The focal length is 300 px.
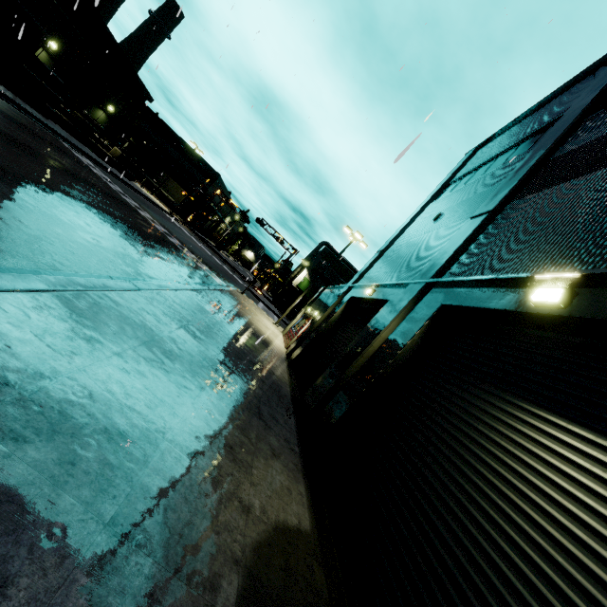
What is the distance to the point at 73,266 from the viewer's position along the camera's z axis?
6.09m

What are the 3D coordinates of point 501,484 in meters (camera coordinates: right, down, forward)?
(2.18, 1.99, 3.35)

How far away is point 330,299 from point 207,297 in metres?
8.34

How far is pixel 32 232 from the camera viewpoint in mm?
5934

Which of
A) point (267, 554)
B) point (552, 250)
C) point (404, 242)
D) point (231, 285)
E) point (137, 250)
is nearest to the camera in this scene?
point (267, 554)

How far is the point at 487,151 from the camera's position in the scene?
1423 centimetres

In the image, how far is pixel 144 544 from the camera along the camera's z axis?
7.65 ft

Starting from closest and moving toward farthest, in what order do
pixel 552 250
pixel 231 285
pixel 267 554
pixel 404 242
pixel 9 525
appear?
pixel 9 525 → pixel 267 554 → pixel 552 250 → pixel 404 242 → pixel 231 285

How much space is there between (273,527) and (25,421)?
284 centimetres

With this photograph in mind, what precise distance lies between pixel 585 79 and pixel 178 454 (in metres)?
16.2

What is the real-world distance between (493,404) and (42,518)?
15.9ft

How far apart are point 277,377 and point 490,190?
9281mm

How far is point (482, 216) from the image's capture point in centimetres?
805

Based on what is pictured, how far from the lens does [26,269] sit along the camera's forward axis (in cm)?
457

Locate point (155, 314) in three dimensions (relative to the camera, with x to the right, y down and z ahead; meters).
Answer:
(-3.17, 0.23, 6.48)

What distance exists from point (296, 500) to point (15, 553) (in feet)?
11.8

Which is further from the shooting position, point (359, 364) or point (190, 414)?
point (359, 364)

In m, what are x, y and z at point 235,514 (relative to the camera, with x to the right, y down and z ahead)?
(-0.75, 2.33, 3.35)

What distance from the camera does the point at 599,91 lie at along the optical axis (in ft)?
26.2

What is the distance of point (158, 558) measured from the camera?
2.33 m

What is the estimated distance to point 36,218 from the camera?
664 centimetres

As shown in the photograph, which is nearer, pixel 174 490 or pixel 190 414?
pixel 174 490

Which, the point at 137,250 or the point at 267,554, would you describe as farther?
the point at 137,250
